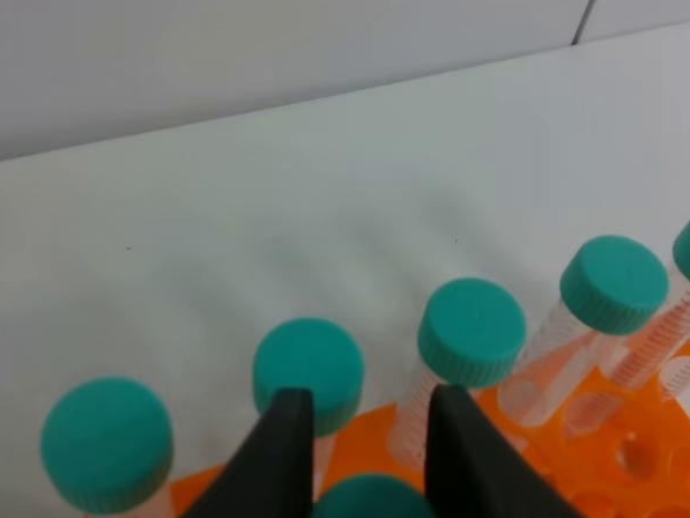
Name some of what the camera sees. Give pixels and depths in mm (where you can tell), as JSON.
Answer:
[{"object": "rack", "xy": [630, 472], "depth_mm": 227}, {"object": "test tube", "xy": [370, 511]}]

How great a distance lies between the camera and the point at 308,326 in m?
0.16

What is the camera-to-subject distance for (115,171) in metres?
0.33

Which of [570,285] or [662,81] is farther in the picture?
[662,81]

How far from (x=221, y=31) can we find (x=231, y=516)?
29.8 cm

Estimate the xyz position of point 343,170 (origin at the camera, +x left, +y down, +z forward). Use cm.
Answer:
(0.1, -4.5, 35.6)

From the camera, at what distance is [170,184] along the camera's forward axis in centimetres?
33.2

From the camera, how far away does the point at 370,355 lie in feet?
0.94

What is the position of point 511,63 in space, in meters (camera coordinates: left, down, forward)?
(-0.103, -0.122, 0.438)

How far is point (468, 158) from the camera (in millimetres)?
376

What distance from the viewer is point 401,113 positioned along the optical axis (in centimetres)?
39.2

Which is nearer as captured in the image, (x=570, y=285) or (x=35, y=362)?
(x=570, y=285)

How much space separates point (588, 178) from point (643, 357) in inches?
6.85

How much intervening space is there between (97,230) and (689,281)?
0.23 metres

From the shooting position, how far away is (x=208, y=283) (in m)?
0.30

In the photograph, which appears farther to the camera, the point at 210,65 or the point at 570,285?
the point at 210,65

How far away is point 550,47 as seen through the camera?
1.483 ft

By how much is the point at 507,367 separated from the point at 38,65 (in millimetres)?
253
